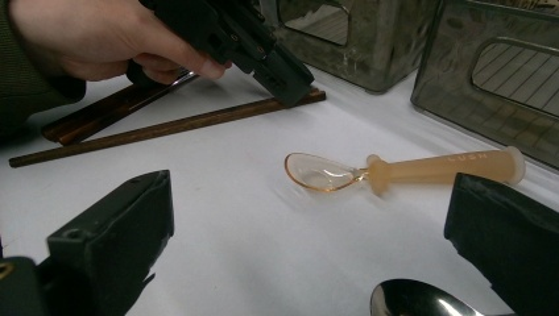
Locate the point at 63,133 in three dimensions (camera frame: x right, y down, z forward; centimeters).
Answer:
(-17.2, -2.0, 22.8)

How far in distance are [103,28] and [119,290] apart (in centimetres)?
18.8

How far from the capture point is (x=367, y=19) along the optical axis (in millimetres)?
198

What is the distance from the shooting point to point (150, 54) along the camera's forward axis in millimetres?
214

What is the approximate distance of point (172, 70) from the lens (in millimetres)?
233

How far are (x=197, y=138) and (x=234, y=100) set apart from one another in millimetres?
52

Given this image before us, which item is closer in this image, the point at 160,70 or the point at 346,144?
the point at 346,144

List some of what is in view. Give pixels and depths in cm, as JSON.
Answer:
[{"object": "metal spoon", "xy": [411, 299], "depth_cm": 11.0}, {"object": "chopstick", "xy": [165, 129], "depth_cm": 22.6}, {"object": "amber spoon", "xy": [396, 170], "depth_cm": 16.5}]

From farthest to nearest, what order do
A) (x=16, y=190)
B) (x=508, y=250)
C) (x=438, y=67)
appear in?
(x=16, y=190)
(x=438, y=67)
(x=508, y=250)

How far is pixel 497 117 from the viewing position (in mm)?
173

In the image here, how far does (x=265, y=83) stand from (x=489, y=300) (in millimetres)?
181

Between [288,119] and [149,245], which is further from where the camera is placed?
[288,119]

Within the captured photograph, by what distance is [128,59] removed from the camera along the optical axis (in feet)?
0.739

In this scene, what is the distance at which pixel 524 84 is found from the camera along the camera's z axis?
0.215 meters

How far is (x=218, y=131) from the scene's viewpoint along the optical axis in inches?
8.78

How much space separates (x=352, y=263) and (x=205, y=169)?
11.2cm

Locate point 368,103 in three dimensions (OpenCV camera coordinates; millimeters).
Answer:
(70, -43, 223)

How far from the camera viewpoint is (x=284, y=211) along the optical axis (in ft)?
0.539
